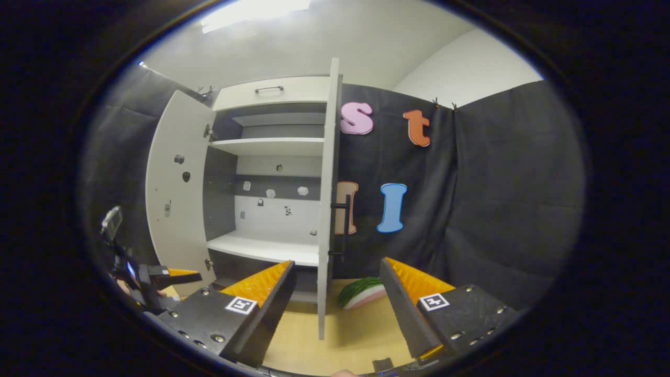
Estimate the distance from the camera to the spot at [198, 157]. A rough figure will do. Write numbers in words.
Forty-two centimetres.
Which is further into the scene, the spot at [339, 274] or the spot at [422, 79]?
The spot at [422, 79].
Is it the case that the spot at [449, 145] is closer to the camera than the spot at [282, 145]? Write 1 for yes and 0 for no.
0
